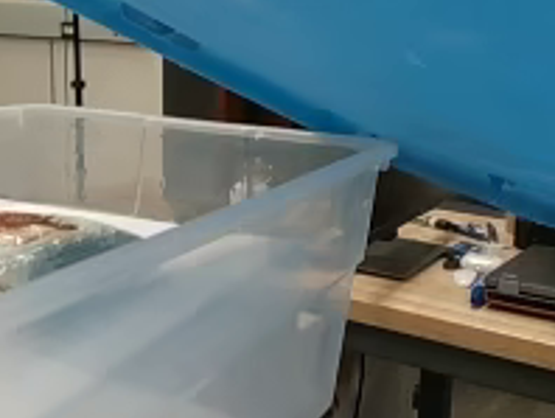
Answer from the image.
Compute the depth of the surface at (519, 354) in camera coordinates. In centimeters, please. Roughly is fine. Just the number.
96

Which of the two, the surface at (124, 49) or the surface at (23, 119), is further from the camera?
surface at (124, 49)

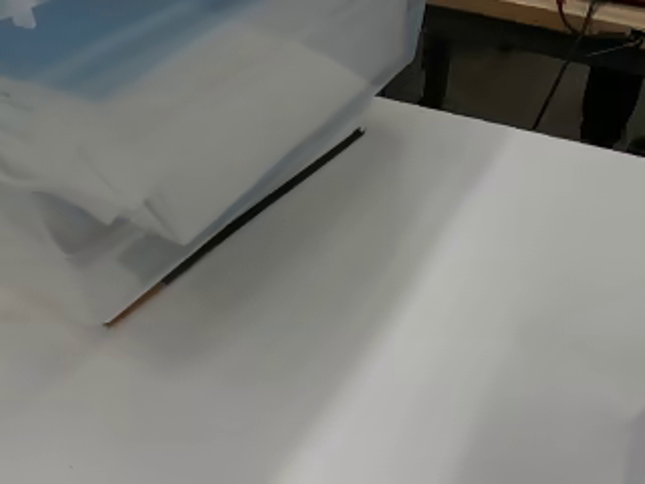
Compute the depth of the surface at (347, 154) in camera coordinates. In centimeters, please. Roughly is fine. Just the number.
50

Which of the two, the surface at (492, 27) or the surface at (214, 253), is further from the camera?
surface at (492, 27)

